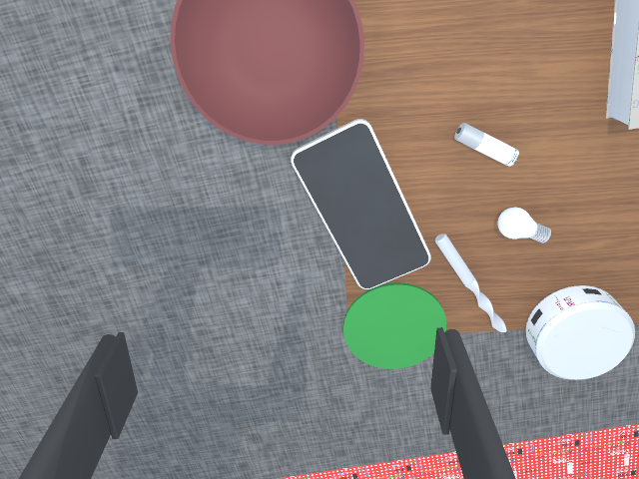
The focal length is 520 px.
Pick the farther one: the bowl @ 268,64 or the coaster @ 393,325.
The coaster

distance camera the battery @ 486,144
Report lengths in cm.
39.9 cm

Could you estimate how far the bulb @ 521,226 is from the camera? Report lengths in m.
0.417 m

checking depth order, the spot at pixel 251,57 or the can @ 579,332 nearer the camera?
The spot at pixel 251,57

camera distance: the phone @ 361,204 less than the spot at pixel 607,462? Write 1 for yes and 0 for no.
1

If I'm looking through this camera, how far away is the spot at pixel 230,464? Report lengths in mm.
577 mm

